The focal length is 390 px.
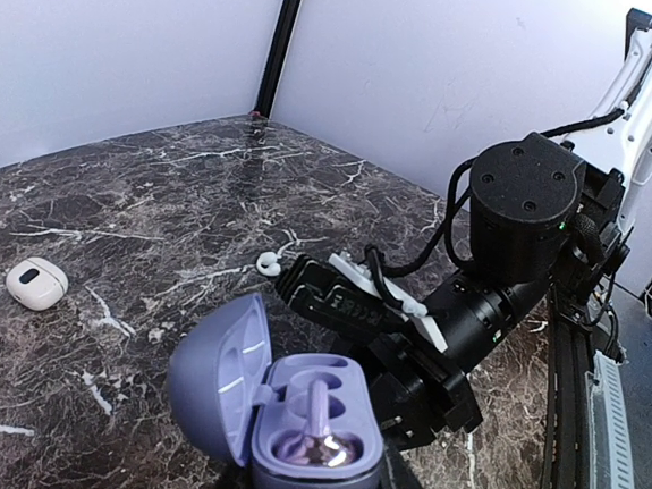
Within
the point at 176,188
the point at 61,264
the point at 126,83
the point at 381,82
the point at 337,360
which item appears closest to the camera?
the point at 337,360

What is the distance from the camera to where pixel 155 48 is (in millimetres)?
578

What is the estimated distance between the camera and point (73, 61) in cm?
45.2

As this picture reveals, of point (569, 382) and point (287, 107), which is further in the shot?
point (287, 107)

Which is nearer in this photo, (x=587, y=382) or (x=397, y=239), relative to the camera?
(x=587, y=382)

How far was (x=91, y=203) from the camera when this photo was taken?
392 mm

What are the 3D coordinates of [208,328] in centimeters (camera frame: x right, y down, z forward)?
(-2.6, 1.9, 8.3)

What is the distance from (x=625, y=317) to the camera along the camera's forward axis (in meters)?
0.558

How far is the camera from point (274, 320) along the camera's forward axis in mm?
332

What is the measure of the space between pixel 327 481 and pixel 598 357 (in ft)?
1.720

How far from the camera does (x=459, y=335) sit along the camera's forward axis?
21.4cm

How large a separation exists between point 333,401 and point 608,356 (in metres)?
0.550

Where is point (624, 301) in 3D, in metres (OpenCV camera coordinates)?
(0.599, 0.109, 0.617)

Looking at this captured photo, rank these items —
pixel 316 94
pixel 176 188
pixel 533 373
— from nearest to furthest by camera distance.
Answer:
1. pixel 533 373
2. pixel 176 188
3. pixel 316 94

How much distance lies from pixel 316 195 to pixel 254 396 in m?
0.506

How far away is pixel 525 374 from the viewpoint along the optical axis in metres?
0.363

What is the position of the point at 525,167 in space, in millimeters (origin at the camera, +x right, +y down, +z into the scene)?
(104, -40, 183)

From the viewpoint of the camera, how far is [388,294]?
0.179 metres

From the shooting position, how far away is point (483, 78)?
0.692 m

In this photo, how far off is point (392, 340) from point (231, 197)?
0.338m

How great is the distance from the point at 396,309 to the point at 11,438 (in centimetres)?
24.3

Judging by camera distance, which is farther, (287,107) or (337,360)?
(287,107)
